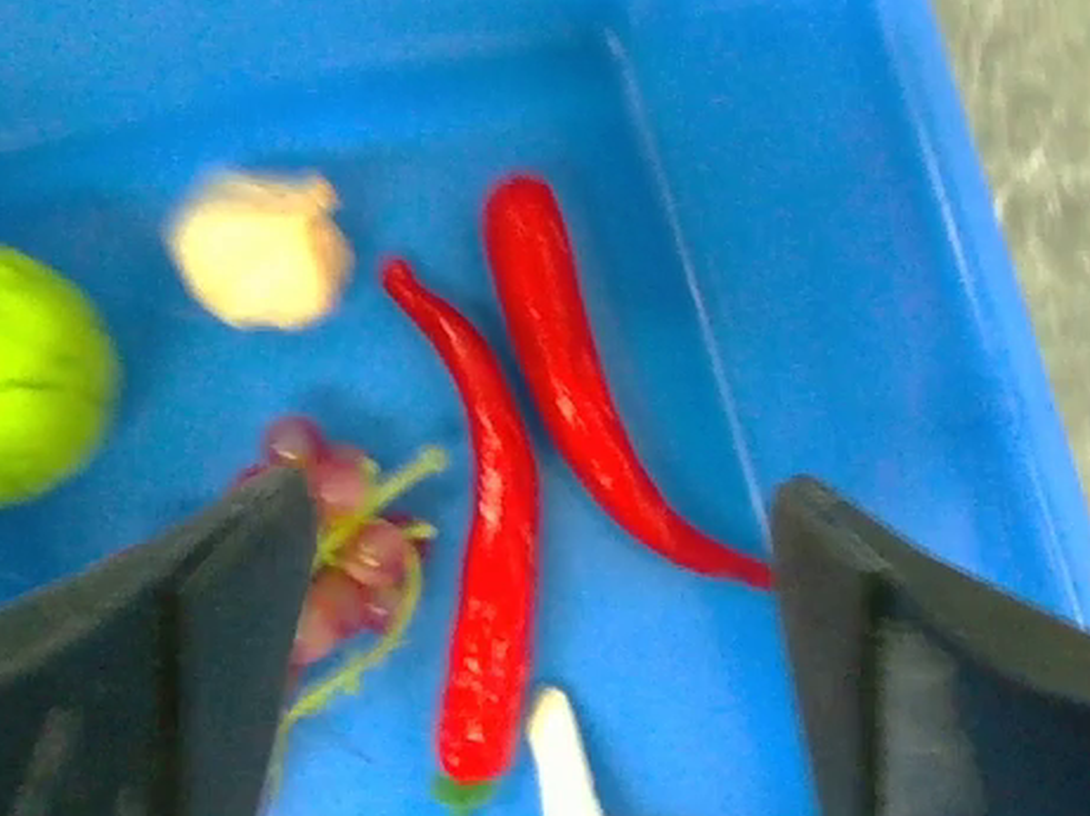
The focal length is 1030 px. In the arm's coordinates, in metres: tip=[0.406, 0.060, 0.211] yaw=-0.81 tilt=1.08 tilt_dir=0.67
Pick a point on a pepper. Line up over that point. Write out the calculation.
Pepper: pixel (530, 261)
Going straight down, the gripper lands at: (466, 539)
Offset right in the image ≈ 0.018 m
Offset up in the image ≈ 0.087 m
Image right, in the arm's axes = (cos(yaw), sin(yaw)) = (cos(-0.81), sin(-0.81)) = (0.689, -0.724)
Image up, in the arm's axes = (-sin(yaw), cos(yaw)) = (0.724, 0.689)
Move = offset right * image right + offset up * image up = 0.018 * (0.689, -0.724) + 0.087 * (0.724, 0.689) = (0.075, 0.047) m
Target = tip + move = (0.406, 0.060) + (0.075, 0.047) = (0.481, 0.107) m
Length of the move = sqrt(0.075^2 + 0.047^2) = 0.089 m
Lined up already (within 0.02 m)? 0.089 >= 0.02, so no
